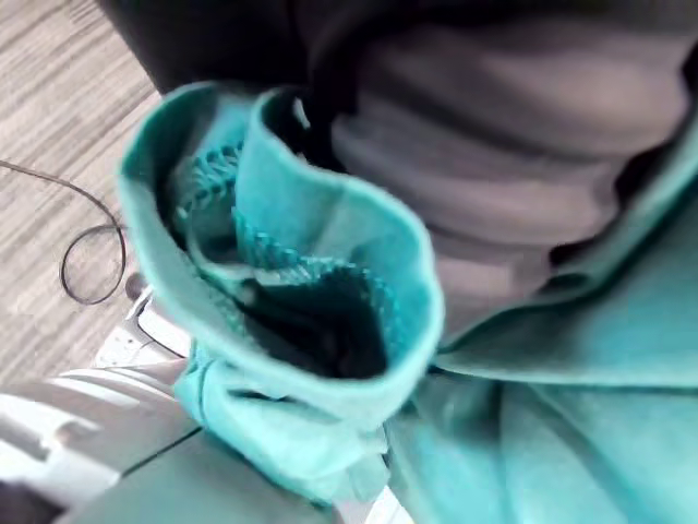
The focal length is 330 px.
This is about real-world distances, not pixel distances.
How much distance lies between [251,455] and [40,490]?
0.182 feet

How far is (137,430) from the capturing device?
0.374ft

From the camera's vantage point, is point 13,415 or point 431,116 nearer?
point 431,116

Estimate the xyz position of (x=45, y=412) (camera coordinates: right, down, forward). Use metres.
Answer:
(-0.106, 0.047, 0.111)

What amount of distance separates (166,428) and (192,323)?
78mm

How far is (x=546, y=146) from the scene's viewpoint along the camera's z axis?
2.55 inches

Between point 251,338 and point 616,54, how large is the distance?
9.0cm

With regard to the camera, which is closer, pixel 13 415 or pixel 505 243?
pixel 505 243

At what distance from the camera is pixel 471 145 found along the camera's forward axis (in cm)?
6.3

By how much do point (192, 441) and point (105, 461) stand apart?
23 mm

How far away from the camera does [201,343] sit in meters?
0.064

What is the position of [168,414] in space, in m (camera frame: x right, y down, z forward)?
(-0.070, 0.052, 0.122)

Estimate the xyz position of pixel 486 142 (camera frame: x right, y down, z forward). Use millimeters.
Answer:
(24, -24, 62)

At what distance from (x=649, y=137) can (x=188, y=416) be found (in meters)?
0.152

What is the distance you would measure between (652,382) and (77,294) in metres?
0.950

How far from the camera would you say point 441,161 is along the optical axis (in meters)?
0.064

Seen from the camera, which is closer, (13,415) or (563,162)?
(563,162)

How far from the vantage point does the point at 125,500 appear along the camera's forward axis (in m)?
0.092

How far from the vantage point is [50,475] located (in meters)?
0.091

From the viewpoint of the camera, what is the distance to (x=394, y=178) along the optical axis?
6.7 cm

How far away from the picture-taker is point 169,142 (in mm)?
70
